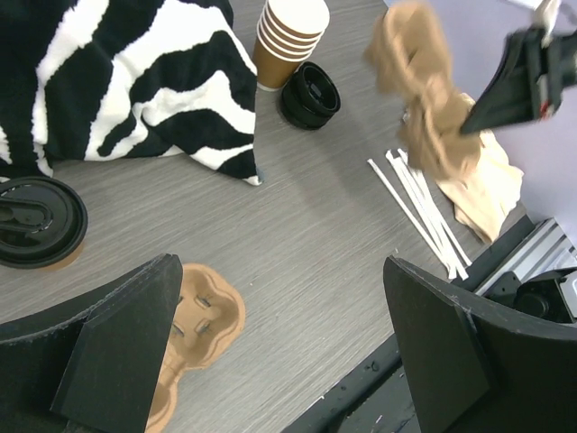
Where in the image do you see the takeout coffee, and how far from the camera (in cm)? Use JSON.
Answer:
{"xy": [39, 223], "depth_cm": 31.6}

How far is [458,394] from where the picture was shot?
8.6cm

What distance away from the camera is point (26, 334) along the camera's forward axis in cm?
6.6

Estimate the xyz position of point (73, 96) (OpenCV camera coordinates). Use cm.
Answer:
(-21.0, -11.8, 34.1)

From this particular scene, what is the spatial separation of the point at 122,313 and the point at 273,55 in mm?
479

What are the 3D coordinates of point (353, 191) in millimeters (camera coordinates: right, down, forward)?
(106, -44, 584)

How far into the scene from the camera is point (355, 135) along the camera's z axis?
62.5 centimetres

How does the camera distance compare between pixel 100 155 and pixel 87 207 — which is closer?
pixel 100 155

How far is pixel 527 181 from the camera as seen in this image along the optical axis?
2.507 ft

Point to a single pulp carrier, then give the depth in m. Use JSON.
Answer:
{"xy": [194, 335], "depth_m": 0.422}

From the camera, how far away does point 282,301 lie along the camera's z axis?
0.48 m

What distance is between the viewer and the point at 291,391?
44.7 centimetres

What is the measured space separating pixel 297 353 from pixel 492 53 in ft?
2.25

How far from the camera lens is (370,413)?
47.3 centimetres

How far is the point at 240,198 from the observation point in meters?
0.51

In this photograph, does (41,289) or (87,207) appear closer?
(41,289)

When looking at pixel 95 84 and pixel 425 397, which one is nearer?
pixel 425 397

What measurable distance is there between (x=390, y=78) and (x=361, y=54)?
329mm

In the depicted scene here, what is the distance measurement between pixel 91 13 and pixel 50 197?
17.9cm
